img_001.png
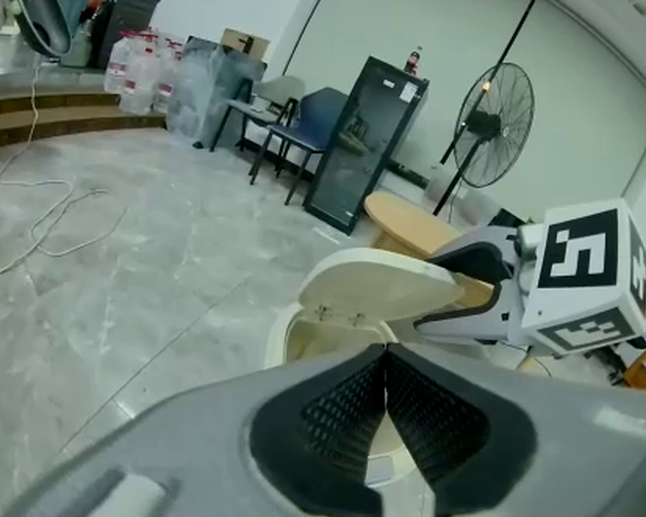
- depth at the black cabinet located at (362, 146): 127.5cm.
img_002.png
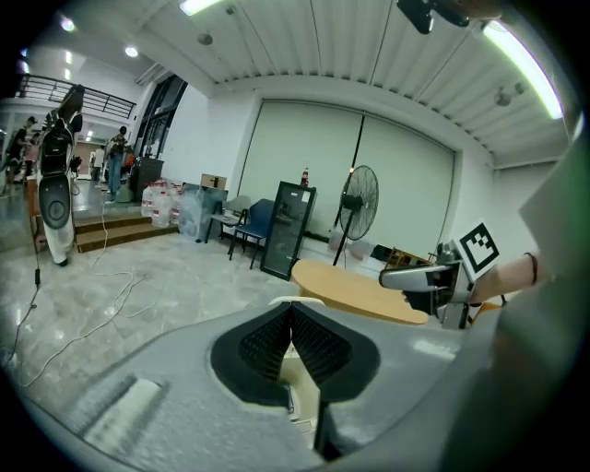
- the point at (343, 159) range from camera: 185.8cm.
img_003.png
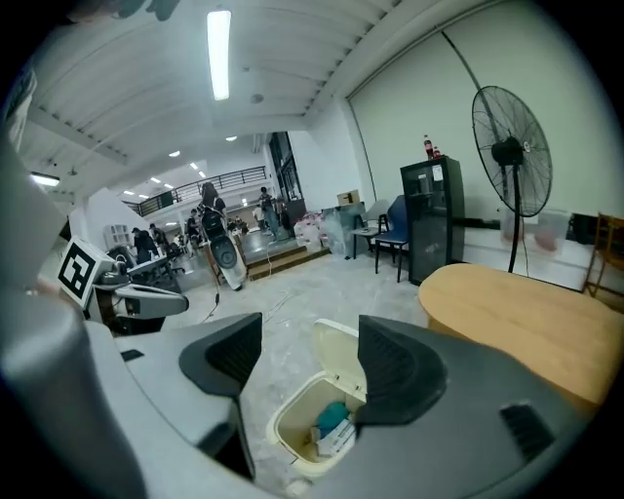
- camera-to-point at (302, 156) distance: 345.8cm.
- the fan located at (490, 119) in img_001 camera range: 101.1cm.
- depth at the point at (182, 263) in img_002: 123.8cm.
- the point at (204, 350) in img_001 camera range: 67.5cm.
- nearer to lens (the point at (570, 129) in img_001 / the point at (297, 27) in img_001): The point at (570, 129) in img_001.
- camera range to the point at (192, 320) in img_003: 136.5cm.
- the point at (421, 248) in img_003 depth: 104.4cm.
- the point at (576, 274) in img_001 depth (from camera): 8.6cm.
